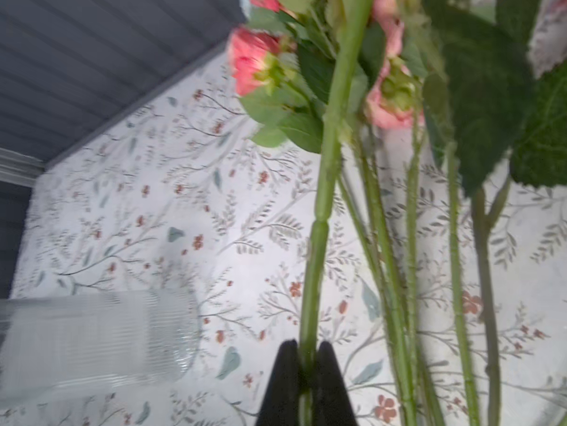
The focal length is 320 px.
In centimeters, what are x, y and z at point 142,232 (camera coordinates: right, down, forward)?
(-18.5, 2.1, 44.7)

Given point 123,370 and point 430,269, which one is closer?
point 430,269

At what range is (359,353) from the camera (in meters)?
0.247

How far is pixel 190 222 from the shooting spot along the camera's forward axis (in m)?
0.394

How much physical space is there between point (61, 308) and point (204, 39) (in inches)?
14.52

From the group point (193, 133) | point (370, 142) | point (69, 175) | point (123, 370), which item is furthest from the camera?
point (69, 175)

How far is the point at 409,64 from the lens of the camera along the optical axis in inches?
8.45

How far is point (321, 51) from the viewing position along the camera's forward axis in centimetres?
24.1

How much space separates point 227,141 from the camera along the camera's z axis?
38.4 cm

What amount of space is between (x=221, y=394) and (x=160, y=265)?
0.534ft

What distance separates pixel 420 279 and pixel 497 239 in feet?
0.187

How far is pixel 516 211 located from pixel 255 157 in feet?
0.804

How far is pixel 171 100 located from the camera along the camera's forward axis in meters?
0.473

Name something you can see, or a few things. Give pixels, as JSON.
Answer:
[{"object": "single green stem", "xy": [327, 176]}]

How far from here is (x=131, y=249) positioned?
45.6 centimetres

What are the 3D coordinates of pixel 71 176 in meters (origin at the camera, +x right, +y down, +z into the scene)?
(-0.387, -0.066, 0.617)

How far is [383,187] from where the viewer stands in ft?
0.846

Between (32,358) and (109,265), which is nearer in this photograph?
(32,358)
